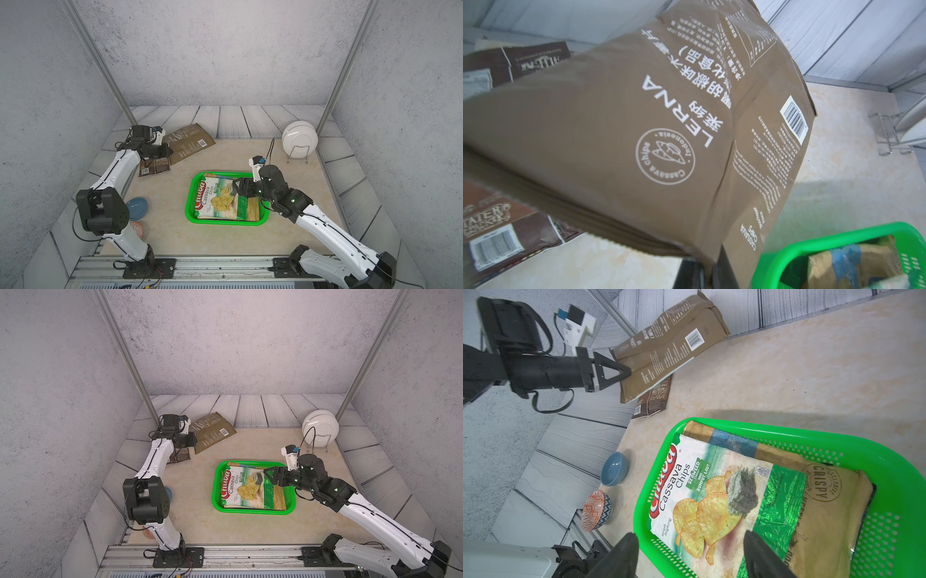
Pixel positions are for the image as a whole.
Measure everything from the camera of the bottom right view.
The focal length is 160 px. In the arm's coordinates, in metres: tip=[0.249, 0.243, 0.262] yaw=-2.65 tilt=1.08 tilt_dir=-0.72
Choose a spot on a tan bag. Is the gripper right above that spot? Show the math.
Tan bag: pixel (824, 514)
Spot straight below the gripper: (771, 539)
Error right in the picture ≈ 0.077 m
Error up in the picture ≈ 0.022 m
Picture right, in the arm's axes = (cos(yaw), sin(yaw)) = (cos(-2.65), sin(-2.65)) = (-0.882, -0.472)
Picture up, in the arm's axes = (-sin(yaw), cos(yaw)) = (0.472, -0.882)
Move = error right · picture right + error up · picture up = 0.077 · (-0.882, -0.472) + 0.022 · (0.472, -0.882) = (-0.058, -0.056) m
Target = tip + move = (0.249, 0.243) + (-0.058, -0.056) = (0.191, 0.187) m
Distance to move = √((-0.058)² + (-0.056)²) = 0.081 m
Lined up (within 0.02 m)? 0.081 ≥ 0.02, so no
